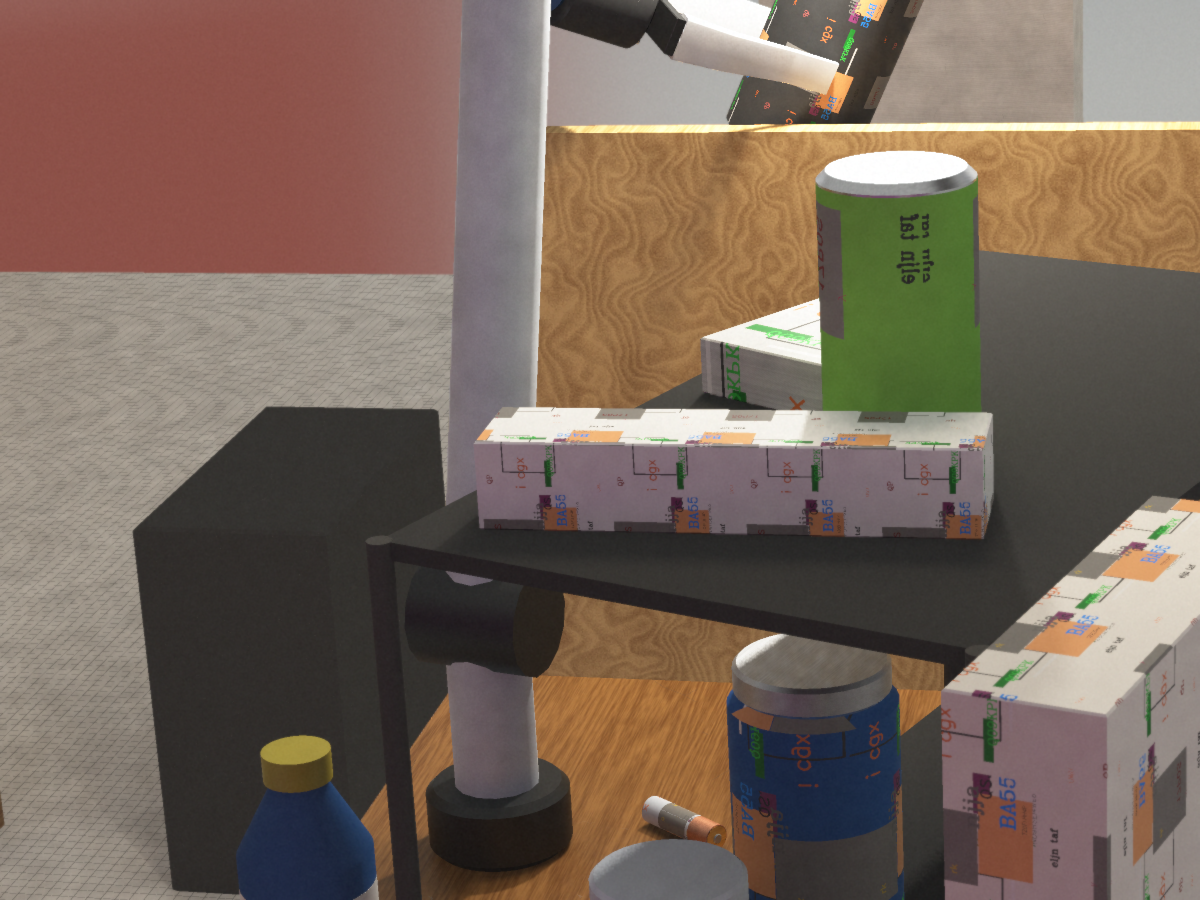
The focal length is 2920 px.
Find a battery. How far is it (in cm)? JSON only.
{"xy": [682, 822], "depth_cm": 148.3}
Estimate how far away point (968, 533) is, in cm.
112.4
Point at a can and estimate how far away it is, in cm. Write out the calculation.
Pixel: (899, 283)
Opposite edges: (896, 151), (900, 411)
Apparent span = √((900 - 896)² + (411 - 151)²) = 260 px
Real span ≈ 10.9 cm
Depth = focal length · real span / apparent span = 2920 · 10.9 / 260 = 122.4 cm
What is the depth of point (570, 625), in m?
1.85
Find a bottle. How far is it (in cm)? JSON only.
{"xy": [304, 832], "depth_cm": 123.8}
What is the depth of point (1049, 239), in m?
1.71
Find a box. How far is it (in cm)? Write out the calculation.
Pixel: (737, 472)
Opposite edges: (475, 470), (993, 476)
Apparent span = √((993 - 475)² + (476 - 470)²) = 518 px
Real span ≈ 20.3 cm
Depth = focal length · real span / apparent span = 2920 · 20.3 / 518 = 114.4 cm
